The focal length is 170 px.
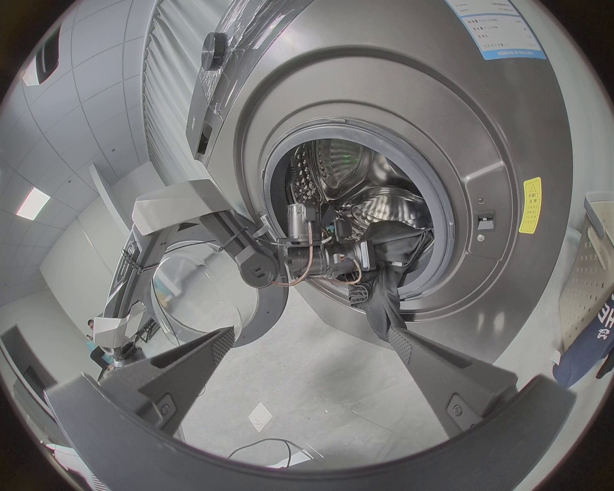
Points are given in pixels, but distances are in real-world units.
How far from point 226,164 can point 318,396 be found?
2.352 ft

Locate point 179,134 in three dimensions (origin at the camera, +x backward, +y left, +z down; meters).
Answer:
(-1.283, 1.361, -1.182)

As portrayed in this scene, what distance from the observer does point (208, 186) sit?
222mm

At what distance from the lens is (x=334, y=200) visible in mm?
605

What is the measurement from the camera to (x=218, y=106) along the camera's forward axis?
19.7 centimetres

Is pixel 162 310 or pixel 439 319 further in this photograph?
pixel 162 310

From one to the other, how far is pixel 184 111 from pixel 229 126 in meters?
1.550

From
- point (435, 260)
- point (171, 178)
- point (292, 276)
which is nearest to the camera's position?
point (435, 260)

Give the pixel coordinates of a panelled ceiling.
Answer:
(77, 96)

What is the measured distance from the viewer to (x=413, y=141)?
0.388 feet

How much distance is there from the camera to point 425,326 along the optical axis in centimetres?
26.4

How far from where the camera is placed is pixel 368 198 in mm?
516

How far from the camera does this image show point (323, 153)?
492mm

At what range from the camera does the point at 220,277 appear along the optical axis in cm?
38.2

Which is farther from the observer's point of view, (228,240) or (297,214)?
(297,214)

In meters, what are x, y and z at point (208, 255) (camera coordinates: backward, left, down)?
(-0.356, 0.233, 0.024)

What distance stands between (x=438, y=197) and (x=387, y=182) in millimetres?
345

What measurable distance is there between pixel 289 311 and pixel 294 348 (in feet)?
0.785
